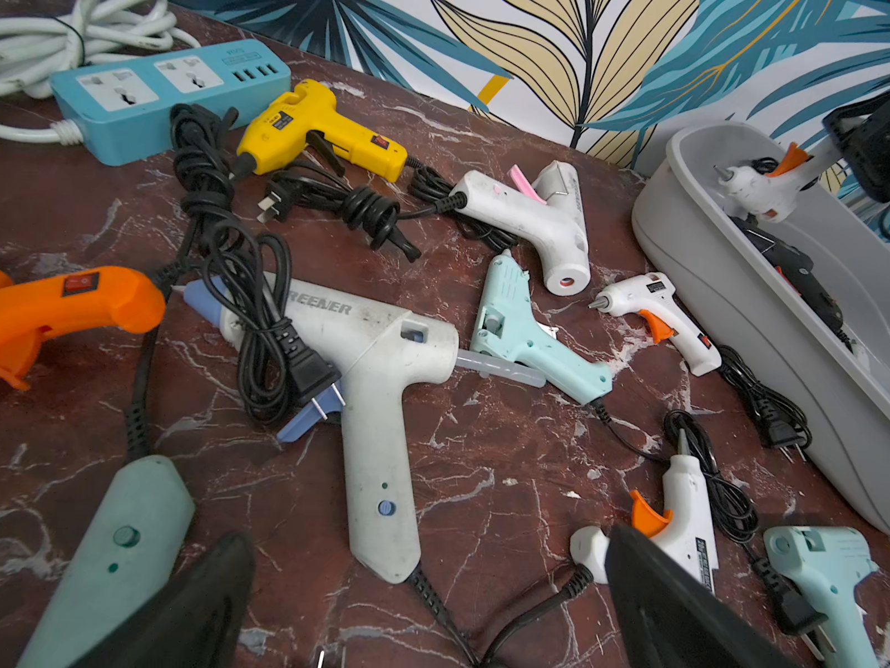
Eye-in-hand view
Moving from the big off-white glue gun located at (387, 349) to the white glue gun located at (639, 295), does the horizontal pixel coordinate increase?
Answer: yes
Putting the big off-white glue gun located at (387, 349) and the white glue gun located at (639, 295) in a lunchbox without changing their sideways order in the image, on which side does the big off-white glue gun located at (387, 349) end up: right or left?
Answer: left
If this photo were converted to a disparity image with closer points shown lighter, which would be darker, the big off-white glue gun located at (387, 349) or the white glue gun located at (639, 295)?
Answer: the white glue gun
